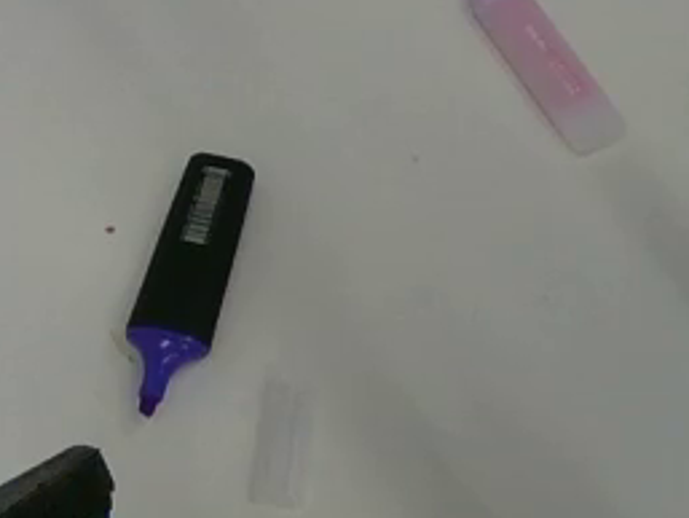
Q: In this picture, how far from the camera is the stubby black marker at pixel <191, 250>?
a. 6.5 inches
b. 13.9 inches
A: b
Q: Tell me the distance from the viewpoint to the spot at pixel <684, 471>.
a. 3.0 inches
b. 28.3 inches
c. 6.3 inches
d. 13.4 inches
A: d
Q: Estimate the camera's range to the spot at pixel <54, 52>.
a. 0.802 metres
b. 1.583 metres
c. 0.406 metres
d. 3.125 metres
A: c
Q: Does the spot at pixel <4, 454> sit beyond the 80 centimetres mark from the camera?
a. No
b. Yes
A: a
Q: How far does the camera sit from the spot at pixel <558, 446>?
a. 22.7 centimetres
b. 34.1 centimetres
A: b
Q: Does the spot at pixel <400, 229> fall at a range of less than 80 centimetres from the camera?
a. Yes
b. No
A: a
